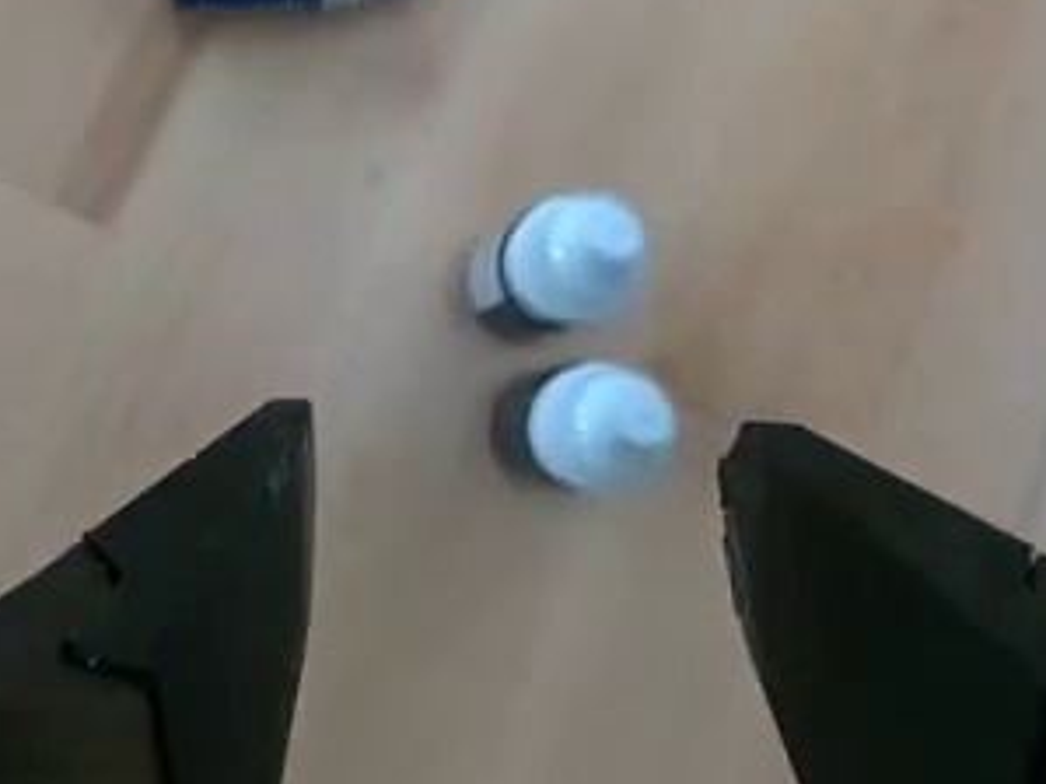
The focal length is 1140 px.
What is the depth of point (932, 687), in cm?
7.1
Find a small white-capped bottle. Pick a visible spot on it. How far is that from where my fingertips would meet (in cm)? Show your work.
Where the fingertips would meet: pixel (535, 457), depth ≈ 11.0 cm
Small white-capped bottle: pixel (554, 271), depth ≈ 15.5 cm
Ahead = object depth − fingertip depth = 15.5 − 11.0 = 4.5 cm
Right of the fingertips ≈ 0.7 cm
Down from the fingertips ≈ -1.7 cm
Total distance = √(ahead² + right² + down²) = √(4.5² + 0.7² + (-1.7)²) = 4.9 cm
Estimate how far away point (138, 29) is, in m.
0.18
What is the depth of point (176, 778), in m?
0.06
